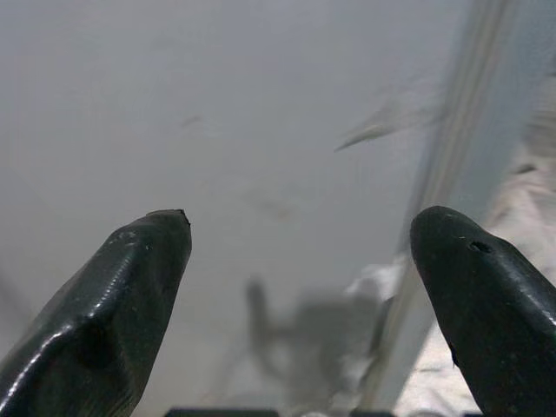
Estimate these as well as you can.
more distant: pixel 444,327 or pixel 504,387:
Pixel 444,327
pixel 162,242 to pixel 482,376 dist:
72 mm
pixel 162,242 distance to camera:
80 mm
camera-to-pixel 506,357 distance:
63 mm
